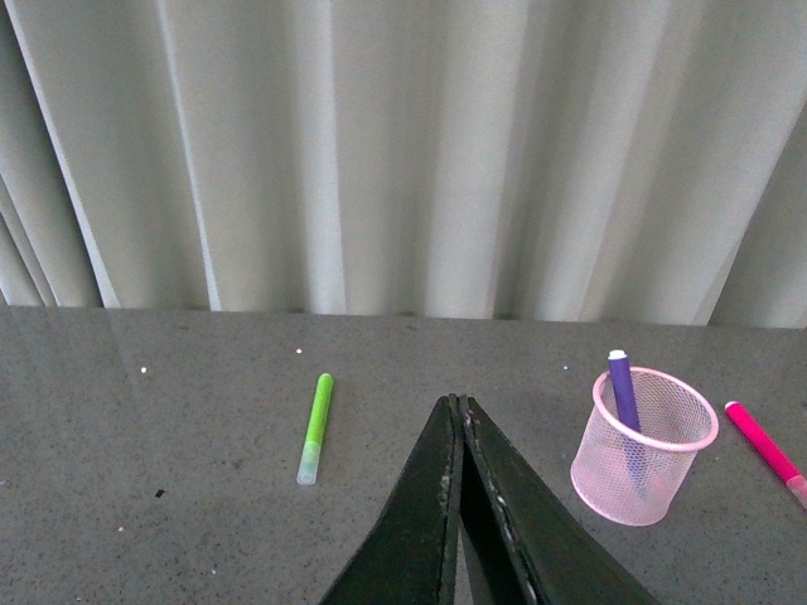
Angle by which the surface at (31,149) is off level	86 degrees
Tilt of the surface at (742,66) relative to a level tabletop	85 degrees
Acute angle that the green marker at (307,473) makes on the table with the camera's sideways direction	90 degrees
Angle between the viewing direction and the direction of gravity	61 degrees
